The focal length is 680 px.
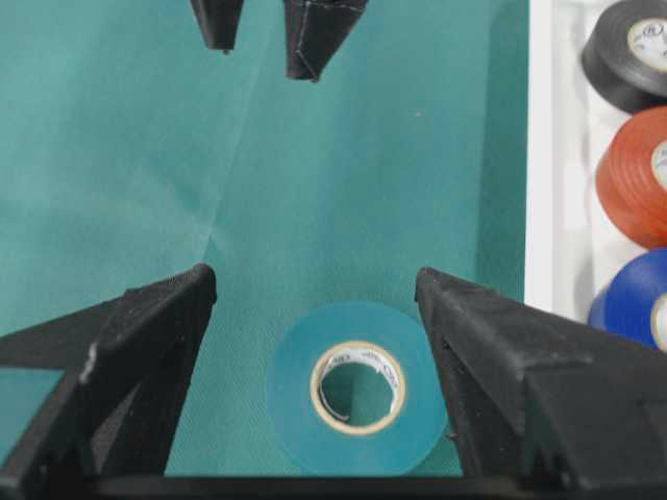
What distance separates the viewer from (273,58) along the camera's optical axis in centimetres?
36.2

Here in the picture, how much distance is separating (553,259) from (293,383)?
0.131 meters

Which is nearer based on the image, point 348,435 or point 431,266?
point 348,435

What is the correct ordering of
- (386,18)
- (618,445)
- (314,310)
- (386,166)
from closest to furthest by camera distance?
(618,445) < (314,310) < (386,166) < (386,18)

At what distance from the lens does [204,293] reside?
0.145m

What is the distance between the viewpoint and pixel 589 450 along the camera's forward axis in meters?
0.078

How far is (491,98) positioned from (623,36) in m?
0.074

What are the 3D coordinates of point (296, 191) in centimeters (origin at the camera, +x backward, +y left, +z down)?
(-32.3, 1.5, -3.3)

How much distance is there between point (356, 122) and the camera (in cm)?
34.3

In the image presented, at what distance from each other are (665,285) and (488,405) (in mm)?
191

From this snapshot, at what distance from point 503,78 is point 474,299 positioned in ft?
0.872

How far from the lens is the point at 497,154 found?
0.335 metres

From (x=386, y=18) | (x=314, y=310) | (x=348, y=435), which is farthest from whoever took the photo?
(x=386, y=18)

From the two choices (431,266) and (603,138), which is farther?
(603,138)

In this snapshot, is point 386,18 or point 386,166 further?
point 386,18

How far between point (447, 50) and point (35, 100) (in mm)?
217

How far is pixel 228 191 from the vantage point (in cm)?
32.2

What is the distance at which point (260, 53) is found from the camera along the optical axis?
0.364m

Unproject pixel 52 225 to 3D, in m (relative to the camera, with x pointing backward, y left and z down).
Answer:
(-0.311, 0.127, -0.016)

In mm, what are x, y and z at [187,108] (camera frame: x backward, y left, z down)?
(-345, 72, -78)

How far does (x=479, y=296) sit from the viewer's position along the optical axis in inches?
4.92

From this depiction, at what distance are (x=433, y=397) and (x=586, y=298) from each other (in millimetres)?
89

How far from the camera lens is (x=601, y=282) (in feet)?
0.987
